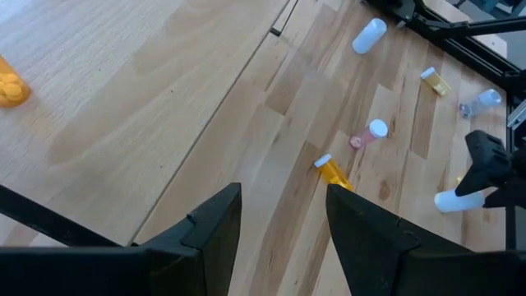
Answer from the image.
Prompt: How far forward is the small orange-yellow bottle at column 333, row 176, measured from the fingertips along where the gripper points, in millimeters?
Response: 260 millimeters

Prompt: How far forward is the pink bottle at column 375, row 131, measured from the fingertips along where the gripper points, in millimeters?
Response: 269 millimeters

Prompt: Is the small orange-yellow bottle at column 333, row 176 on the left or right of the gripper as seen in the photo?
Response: right

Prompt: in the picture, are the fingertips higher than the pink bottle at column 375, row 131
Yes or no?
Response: no

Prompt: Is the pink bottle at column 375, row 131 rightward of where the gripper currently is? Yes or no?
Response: yes

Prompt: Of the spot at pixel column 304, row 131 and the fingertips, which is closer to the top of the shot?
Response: the spot at pixel column 304, row 131

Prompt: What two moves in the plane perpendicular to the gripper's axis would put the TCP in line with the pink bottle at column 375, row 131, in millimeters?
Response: right: 146 millimeters, down: 49 millimeters

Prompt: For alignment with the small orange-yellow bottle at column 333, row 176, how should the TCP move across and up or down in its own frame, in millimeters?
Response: right: 90 millimeters, down: 114 millimeters

